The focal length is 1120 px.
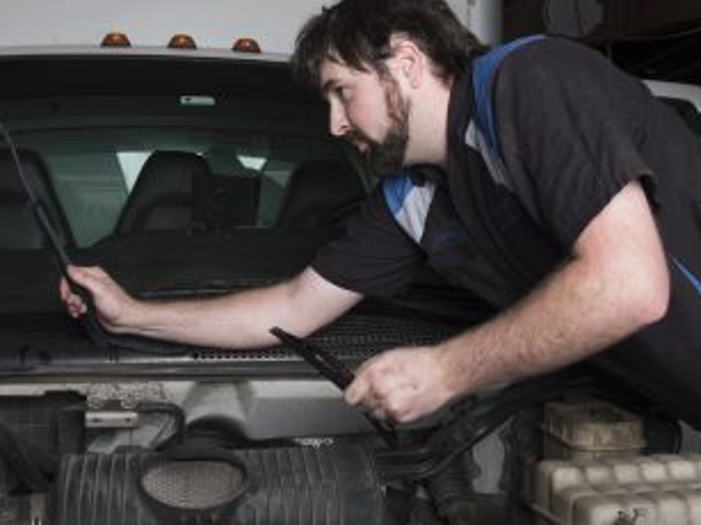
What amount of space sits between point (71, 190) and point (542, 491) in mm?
1665

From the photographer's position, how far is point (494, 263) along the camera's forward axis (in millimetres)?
2129

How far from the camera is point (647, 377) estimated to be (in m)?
2.03

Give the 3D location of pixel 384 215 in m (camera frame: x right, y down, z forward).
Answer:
(0.07, -0.10, 2.36)

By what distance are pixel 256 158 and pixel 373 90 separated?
102cm

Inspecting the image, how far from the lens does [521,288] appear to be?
2115 mm

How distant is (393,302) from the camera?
2.50m

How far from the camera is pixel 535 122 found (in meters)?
1.73

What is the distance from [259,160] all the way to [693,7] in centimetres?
479

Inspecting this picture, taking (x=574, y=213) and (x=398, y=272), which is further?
(x=398, y=272)

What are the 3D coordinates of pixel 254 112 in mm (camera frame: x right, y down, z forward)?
(-264, -412, 3057)

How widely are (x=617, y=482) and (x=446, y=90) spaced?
75 centimetres

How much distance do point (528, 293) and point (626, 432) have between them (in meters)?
0.34

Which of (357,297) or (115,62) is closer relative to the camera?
(357,297)

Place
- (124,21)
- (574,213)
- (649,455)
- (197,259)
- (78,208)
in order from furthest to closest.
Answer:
1. (124,21)
2. (78,208)
3. (197,259)
4. (649,455)
5. (574,213)

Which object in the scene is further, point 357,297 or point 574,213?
point 357,297

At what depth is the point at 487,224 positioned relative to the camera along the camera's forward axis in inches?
80.3

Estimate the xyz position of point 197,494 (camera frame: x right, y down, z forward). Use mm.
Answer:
(-250, 378, 1839)

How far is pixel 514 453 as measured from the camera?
2209 mm

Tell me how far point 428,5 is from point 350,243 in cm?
57

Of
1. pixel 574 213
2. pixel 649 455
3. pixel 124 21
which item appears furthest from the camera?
pixel 124 21

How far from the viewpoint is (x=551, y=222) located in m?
1.75

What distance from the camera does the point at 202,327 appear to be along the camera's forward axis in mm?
2235
